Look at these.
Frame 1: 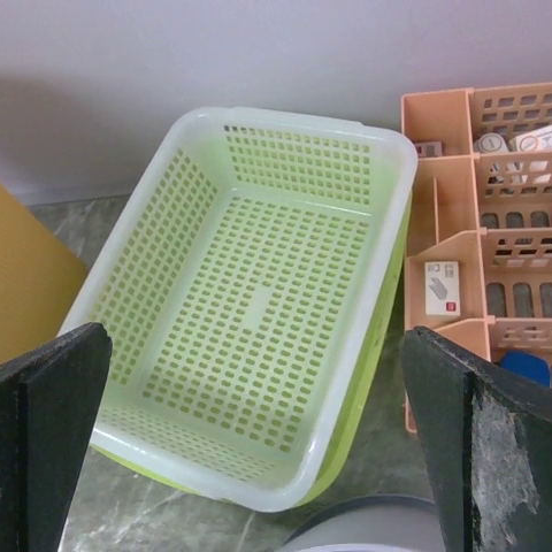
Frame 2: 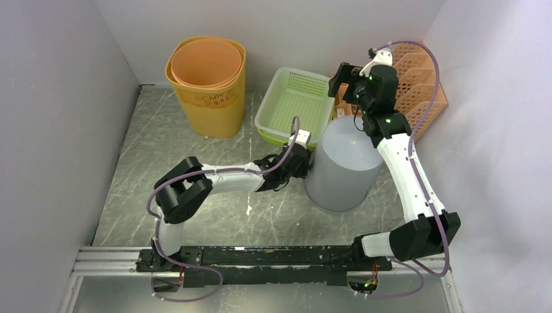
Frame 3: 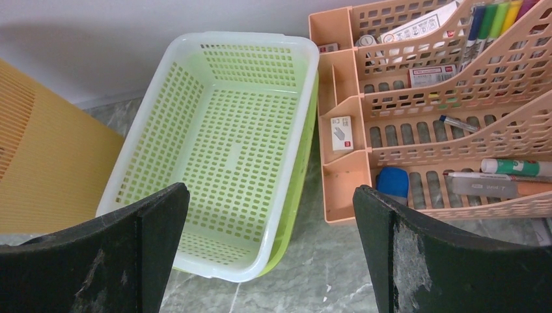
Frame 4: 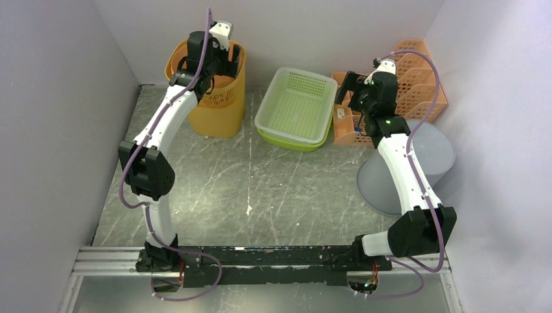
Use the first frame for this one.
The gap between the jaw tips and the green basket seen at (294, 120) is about 39 cm.
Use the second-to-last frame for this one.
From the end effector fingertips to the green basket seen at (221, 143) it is 37 cm.
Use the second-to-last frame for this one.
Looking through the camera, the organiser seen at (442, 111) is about 43 cm away.
